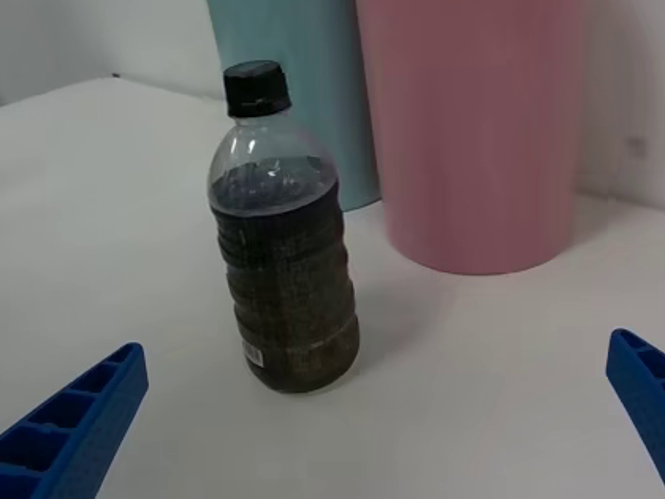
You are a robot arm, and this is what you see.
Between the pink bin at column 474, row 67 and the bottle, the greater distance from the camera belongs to the pink bin.
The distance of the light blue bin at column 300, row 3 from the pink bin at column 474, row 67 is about 6 inches.
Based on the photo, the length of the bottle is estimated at 7 inches.
